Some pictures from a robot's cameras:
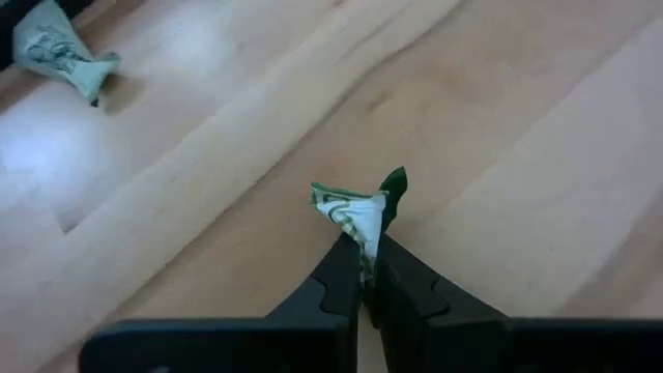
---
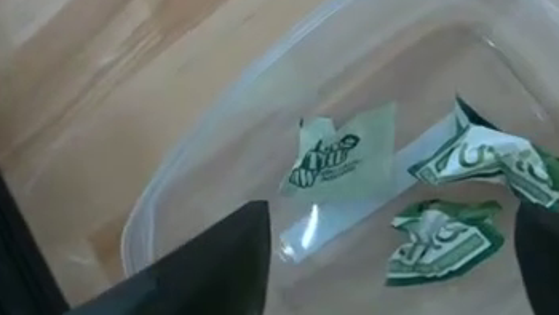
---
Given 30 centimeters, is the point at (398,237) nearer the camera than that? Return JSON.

{"answer": true}

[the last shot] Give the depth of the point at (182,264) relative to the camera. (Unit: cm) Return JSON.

{"answer_cm": 8}

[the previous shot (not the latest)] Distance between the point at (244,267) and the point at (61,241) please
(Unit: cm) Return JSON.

{"answer_cm": 8}

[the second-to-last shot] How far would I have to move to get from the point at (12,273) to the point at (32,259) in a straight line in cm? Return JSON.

{"answer_cm": 1}

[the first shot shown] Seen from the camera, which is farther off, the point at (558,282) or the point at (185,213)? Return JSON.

{"answer": "point at (185,213)"}

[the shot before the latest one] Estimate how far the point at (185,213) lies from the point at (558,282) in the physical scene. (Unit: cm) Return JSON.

{"answer_cm": 14}

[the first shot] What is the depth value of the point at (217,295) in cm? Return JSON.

{"answer_cm": 13}

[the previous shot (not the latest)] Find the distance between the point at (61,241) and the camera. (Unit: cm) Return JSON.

{"answer_cm": 14}

